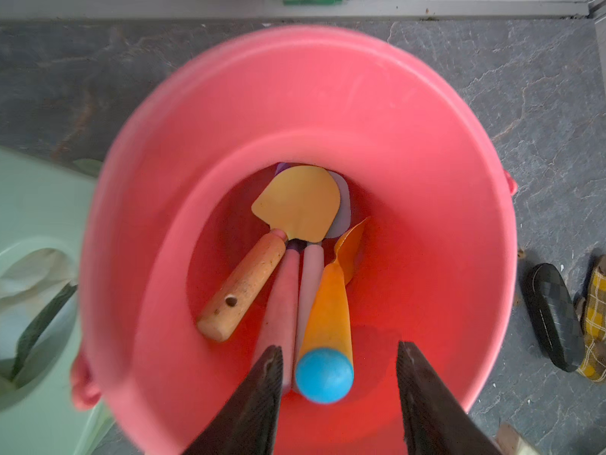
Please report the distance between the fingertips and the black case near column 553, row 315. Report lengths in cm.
~41.2 centimeters
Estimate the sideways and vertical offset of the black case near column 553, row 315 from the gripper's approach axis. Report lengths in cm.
right 30.4 centimeters, down 19.1 centimeters
